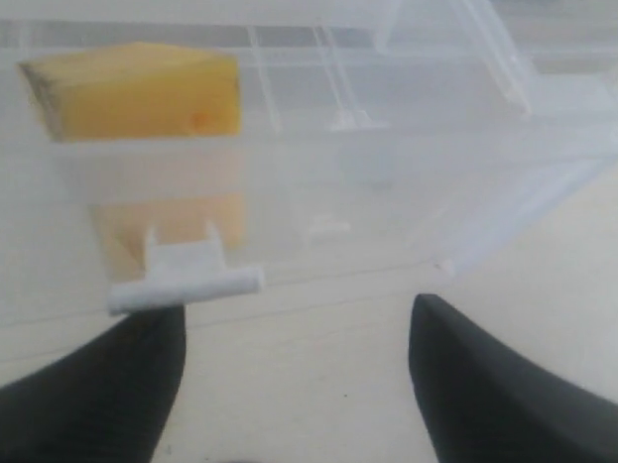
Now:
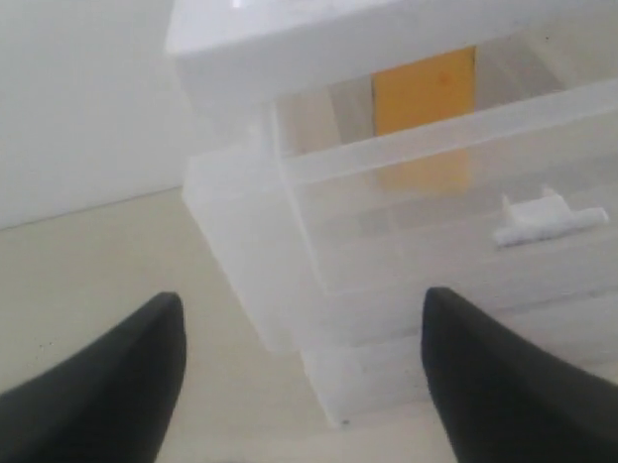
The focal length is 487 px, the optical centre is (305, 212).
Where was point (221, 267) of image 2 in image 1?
out of view
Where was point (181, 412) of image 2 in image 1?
out of view
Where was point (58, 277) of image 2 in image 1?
out of view
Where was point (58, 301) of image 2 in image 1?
out of view
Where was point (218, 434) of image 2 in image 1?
out of view
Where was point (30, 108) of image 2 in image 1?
out of view
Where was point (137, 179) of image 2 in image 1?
out of view
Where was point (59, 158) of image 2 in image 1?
out of view
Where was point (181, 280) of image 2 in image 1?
out of view
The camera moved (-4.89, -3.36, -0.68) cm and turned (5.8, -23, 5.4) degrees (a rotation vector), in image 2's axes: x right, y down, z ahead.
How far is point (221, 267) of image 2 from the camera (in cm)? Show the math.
Match in image 1: out of view, so can't triangulate
Depth by eye ~ 39.0 cm
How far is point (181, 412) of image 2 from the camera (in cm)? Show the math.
Match in image 1: out of view, so can't triangulate
Depth by eye ~ 31.1 cm
